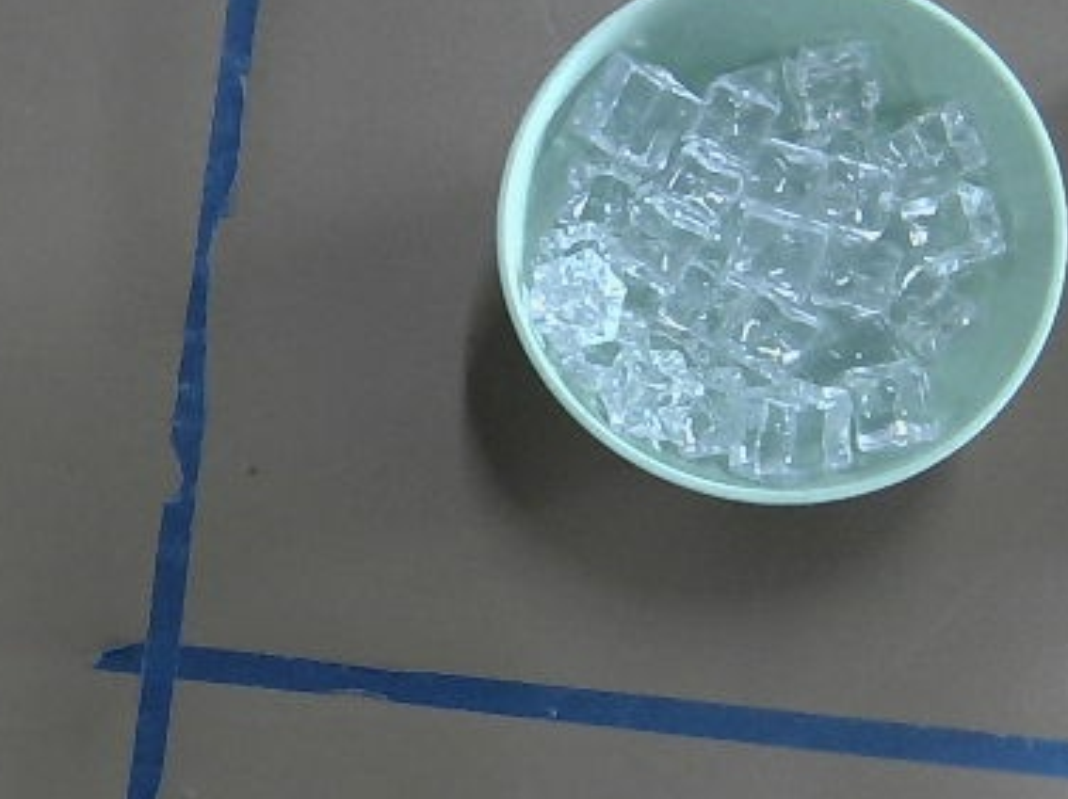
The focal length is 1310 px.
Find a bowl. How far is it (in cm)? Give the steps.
Pixel: (707, 23)
Endpoints: (498, 232), (1066, 232)
Size in the image = 1066 - 498 = 568 px
Actual size ≈ 13.7 cm
Depth = focal length · actual size / size in the image = 1310 · 13.7 / 568 = 31.6 cm
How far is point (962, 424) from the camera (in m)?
0.314
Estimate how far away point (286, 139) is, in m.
0.395
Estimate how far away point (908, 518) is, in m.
0.364
